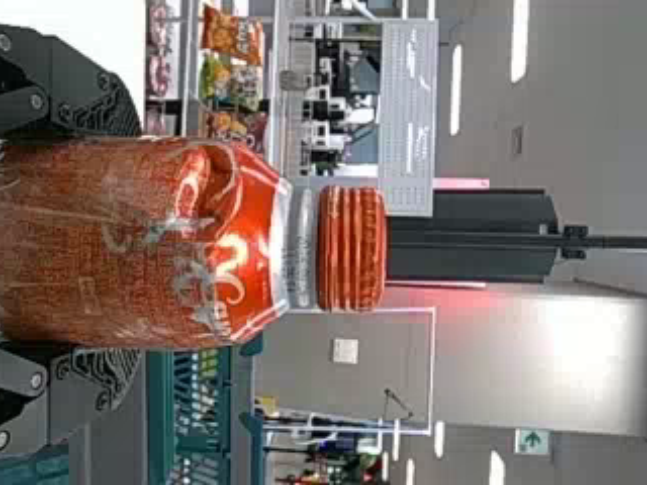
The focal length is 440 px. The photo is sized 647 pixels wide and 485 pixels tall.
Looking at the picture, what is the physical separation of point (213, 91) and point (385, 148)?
629 mm

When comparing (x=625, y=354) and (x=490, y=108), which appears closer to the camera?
(x=625, y=354)

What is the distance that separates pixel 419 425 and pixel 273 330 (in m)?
0.873

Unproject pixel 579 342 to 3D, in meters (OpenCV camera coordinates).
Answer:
(1.286, 0.504, 2.254)

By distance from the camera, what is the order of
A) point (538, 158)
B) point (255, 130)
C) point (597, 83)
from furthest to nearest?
point (538, 158), point (597, 83), point (255, 130)

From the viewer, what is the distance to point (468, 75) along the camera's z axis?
5817 mm

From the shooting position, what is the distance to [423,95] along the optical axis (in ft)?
5.041

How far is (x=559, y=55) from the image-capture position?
3566 mm

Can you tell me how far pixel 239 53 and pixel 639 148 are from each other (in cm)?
235.5

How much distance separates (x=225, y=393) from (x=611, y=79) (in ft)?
10.870

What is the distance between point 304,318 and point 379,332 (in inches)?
15.71

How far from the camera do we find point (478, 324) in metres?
2.281

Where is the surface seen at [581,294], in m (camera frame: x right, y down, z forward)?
(1.357, 0.272, 2.361)

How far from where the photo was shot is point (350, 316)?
7.605 feet

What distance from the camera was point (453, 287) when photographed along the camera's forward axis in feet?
7.607

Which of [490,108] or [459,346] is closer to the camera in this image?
[459,346]

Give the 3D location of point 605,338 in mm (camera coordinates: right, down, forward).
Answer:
(1411, 482, 2246)

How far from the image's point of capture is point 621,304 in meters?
2.242

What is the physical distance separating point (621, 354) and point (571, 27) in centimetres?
255.8

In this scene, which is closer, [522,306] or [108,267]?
[108,267]

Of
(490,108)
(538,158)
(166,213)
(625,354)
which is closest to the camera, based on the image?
(166,213)

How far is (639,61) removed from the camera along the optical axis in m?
2.647

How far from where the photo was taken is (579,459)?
2.865 m
